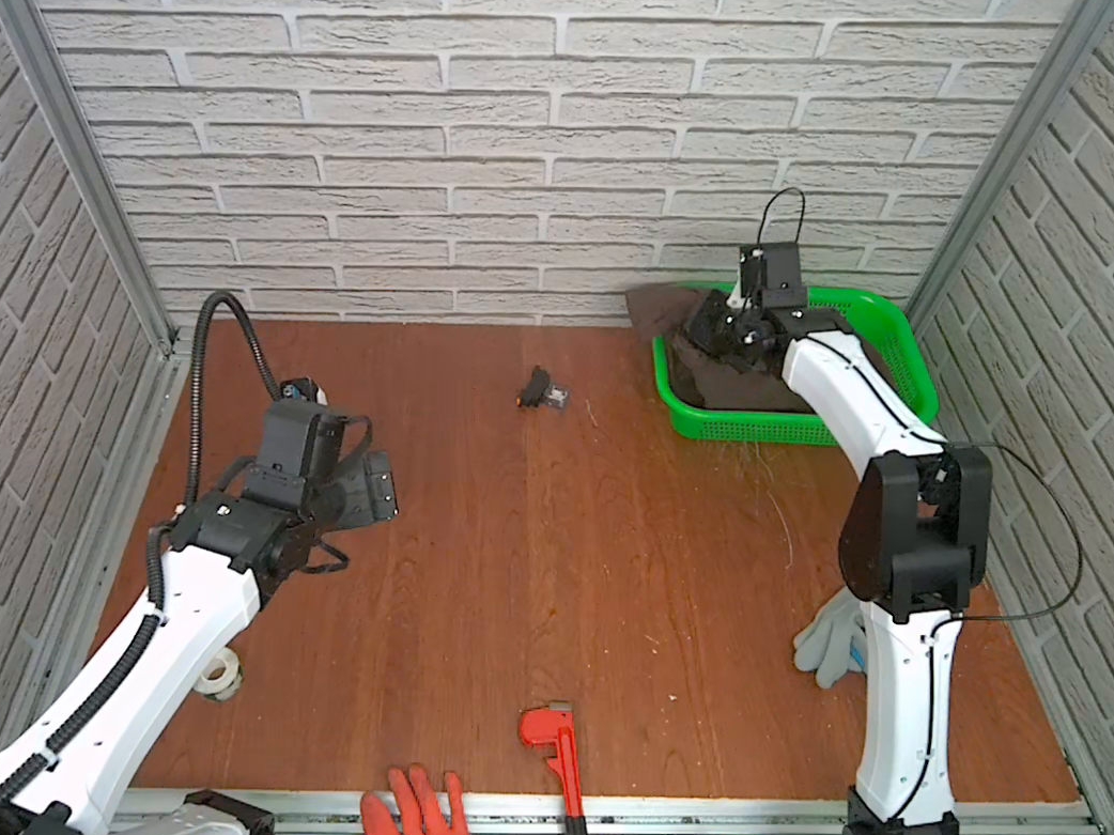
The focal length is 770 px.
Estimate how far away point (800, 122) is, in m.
1.014
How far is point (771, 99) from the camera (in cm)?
98.9
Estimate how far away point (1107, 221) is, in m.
0.870
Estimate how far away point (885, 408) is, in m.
0.659
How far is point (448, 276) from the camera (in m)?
1.199
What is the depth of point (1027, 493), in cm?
99.6
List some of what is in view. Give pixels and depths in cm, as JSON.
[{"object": "small black metal object", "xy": [539, 391], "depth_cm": 114.7}]
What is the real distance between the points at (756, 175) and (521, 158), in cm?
32.9
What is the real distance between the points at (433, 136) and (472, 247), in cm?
18.9
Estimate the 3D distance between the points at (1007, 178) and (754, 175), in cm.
32.4
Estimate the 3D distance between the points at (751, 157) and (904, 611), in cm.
66.8
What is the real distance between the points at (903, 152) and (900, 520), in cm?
66.5
